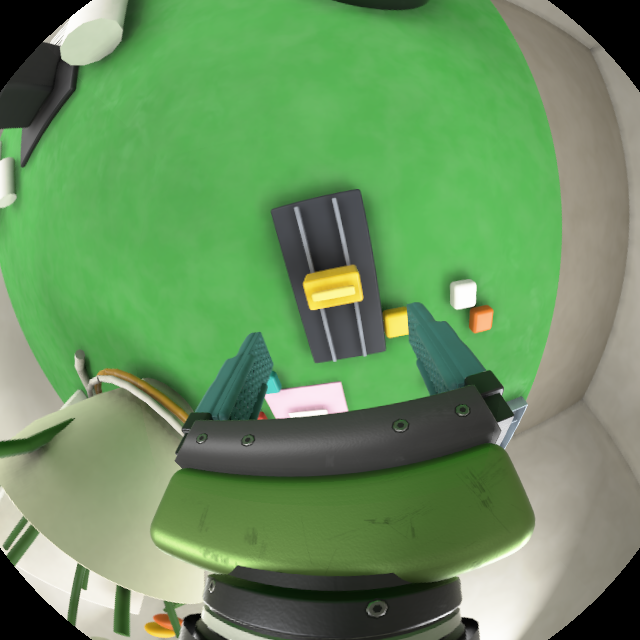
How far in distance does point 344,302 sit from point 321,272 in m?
0.037

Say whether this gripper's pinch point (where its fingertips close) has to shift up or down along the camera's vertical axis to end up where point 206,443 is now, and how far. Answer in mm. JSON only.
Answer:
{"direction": "down", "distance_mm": 28}

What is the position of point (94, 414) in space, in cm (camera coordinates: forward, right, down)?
(19.0, -29.4, 12.3)

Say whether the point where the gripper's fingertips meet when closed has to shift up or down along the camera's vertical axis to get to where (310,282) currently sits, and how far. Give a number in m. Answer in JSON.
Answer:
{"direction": "up", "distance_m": 0.043}

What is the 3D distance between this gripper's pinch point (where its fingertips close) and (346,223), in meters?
0.121

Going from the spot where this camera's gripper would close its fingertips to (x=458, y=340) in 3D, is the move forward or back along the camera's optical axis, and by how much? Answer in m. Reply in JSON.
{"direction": "back", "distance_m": 0.059}

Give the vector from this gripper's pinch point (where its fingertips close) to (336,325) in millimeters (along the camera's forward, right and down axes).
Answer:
(110, 8, -5)

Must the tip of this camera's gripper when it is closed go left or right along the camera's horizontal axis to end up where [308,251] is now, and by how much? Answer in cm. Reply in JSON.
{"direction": "left", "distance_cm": 2.1}

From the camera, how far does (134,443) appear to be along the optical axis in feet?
0.661

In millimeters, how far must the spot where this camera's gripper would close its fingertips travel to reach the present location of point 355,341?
123

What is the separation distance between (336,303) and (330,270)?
0.110ft

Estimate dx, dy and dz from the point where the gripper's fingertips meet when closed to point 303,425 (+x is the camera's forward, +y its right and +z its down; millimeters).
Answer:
(-90, -15, 19)

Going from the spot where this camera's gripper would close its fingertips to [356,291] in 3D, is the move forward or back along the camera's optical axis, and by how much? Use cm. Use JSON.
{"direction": "forward", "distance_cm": 5.1}

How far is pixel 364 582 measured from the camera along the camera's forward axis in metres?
0.021

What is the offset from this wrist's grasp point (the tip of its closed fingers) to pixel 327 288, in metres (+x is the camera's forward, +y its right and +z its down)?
(0.052, -0.004, -0.038)

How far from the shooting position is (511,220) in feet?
0.677

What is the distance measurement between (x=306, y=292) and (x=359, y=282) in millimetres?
47

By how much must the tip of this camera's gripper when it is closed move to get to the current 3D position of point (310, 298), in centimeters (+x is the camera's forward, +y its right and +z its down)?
(5.7, -1.9, -3.0)

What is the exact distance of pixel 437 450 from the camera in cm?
4.5

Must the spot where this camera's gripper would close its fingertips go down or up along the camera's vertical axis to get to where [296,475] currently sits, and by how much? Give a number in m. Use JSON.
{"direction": "down", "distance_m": 0.028}
